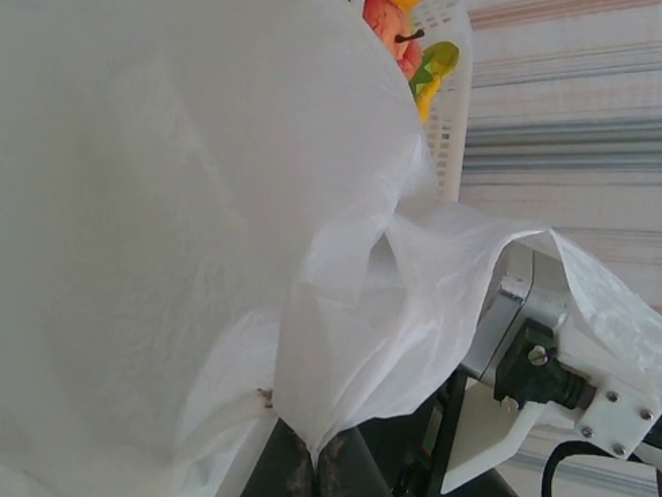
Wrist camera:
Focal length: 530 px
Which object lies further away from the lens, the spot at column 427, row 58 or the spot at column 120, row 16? the spot at column 427, row 58
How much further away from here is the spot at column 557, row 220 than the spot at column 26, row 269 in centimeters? approximately 61.6cm
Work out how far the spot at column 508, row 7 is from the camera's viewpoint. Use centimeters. approximately 60.9cm
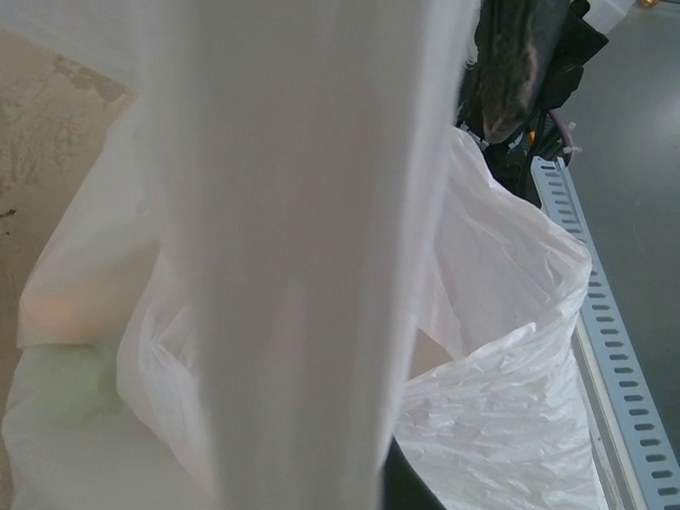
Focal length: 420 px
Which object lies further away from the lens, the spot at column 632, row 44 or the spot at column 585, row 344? the spot at column 632, row 44
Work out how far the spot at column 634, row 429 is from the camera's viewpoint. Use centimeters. approximately 32.2cm
